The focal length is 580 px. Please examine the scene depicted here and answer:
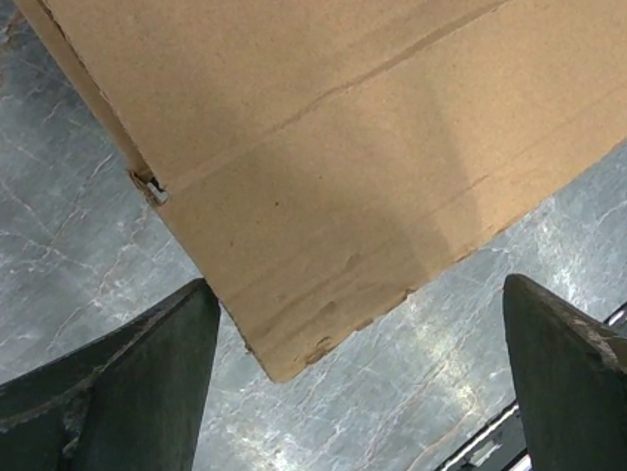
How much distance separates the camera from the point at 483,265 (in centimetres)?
29.7

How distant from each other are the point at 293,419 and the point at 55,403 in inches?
8.54

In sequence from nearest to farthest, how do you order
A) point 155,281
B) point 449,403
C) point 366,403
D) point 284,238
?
1. point 284,238
2. point 155,281
3. point 366,403
4. point 449,403

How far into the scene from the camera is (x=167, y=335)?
11.2cm

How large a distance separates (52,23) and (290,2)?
4.3 cm

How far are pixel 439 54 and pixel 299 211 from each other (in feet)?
0.16

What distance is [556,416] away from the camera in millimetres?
104

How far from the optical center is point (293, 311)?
0.14 meters

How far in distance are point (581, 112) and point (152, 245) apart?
157mm

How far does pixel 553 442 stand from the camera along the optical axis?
0.350 feet

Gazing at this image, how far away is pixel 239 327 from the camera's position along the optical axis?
134mm

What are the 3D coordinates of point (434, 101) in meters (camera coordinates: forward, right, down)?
(0.134, 0.029, -0.032)

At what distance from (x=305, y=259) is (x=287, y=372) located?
1.16 inches

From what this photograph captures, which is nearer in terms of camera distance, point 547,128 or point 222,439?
point 547,128

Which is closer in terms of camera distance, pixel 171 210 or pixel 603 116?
pixel 171 210

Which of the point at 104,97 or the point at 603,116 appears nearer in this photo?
the point at 104,97

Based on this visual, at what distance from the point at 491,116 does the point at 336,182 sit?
4.5 cm

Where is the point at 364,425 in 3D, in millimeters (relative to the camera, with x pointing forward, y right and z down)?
(304, 27, 98)

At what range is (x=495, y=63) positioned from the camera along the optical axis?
0.453ft

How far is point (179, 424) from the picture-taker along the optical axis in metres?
0.12

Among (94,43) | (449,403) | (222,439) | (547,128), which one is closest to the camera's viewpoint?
(94,43)

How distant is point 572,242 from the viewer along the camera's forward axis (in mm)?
319

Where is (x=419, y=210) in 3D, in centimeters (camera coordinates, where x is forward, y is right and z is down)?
(14.3, 2.7, -0.6)
